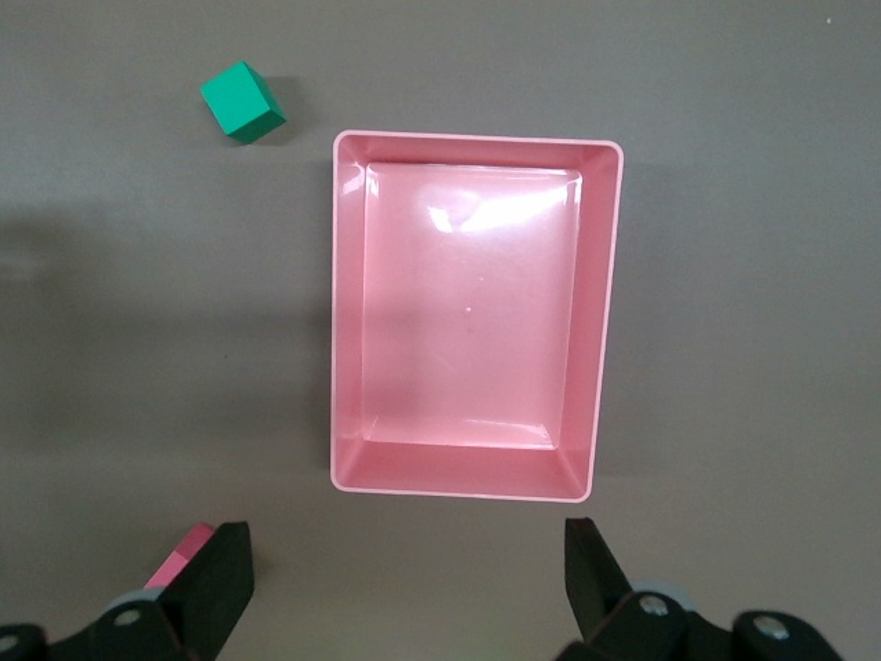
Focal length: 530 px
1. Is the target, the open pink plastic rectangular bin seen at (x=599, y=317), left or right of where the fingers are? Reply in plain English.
right
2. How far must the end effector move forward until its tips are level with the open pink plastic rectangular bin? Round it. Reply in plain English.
Still 0.32 m.
